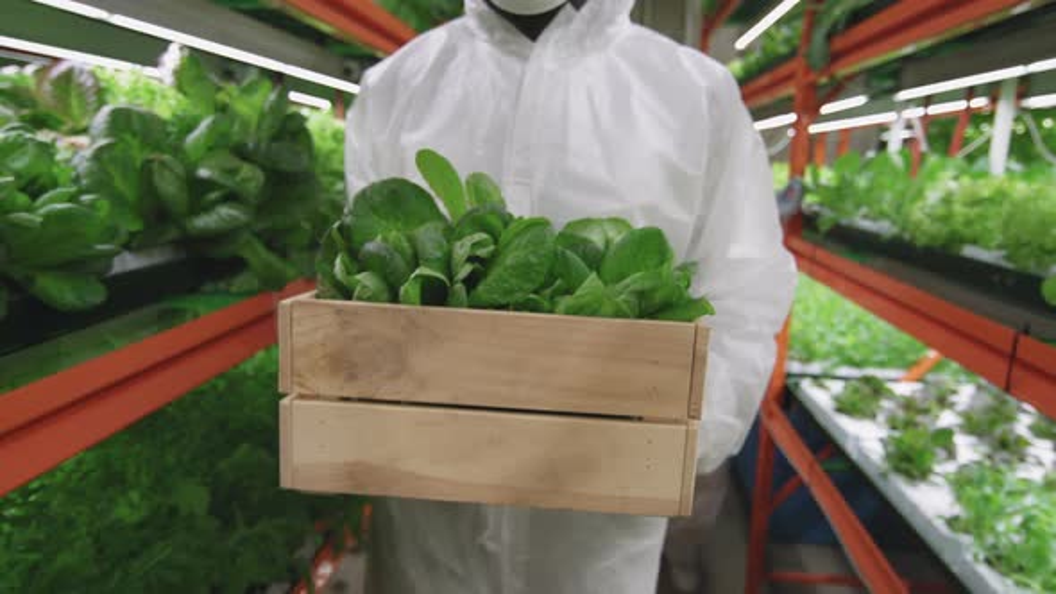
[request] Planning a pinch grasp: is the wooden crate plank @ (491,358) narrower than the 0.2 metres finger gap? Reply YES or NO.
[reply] YES
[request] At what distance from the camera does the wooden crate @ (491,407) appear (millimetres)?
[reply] 838 millimetres
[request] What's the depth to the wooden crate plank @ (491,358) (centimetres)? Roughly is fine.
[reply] 81 centimetres
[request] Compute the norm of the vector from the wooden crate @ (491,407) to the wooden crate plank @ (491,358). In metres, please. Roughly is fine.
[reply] 0.05 metres
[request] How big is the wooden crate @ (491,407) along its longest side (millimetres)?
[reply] 393 millimetres
